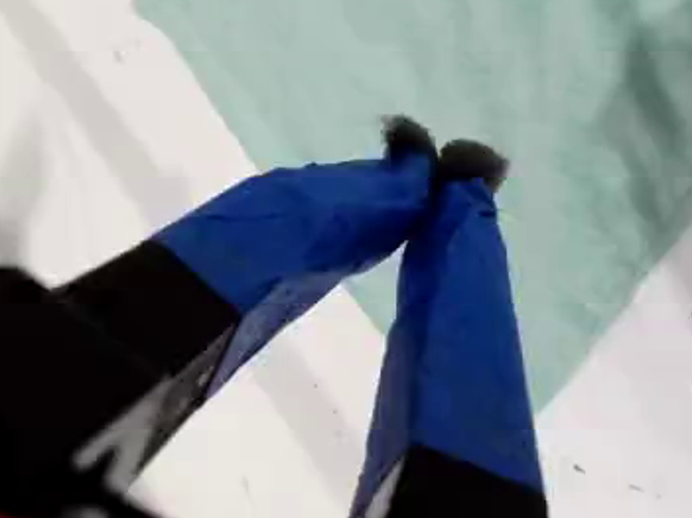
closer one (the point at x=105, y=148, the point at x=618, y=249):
The point at x=618, y=249.
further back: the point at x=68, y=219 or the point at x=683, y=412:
The point at x=68, y=219.
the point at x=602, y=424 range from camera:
28.1 centimetres.
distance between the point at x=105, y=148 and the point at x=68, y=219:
5.5 centimetres.
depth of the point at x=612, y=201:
26.8 centimetres.
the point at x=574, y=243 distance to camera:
28.0 centimetres.
